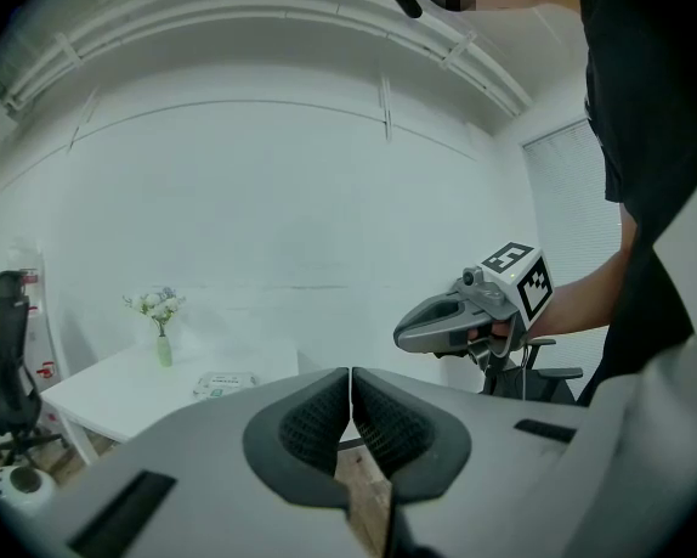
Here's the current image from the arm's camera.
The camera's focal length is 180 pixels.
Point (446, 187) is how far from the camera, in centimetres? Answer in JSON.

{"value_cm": 123.4}

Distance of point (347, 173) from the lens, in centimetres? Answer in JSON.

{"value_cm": 99.9}

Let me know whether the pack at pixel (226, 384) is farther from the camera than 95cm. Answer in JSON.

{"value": false}

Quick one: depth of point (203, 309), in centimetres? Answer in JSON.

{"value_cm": 78.8}

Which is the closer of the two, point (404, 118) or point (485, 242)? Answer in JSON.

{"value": "point (404, 118)"}

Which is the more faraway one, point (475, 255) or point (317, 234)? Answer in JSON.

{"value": "point (475, 255)"}

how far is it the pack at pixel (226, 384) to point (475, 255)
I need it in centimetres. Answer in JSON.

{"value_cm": 174.7}

